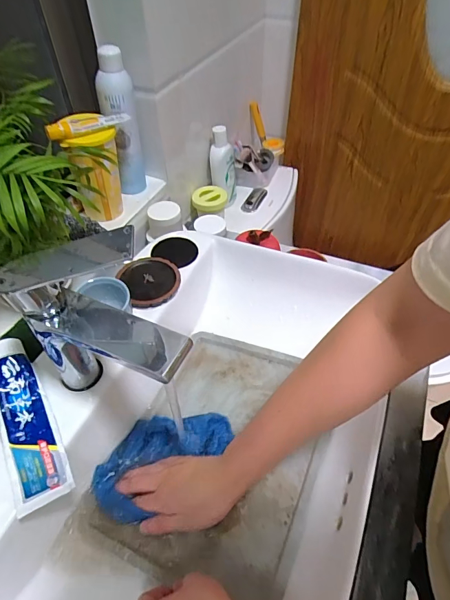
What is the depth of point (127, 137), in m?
0.63
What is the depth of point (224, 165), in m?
0.88
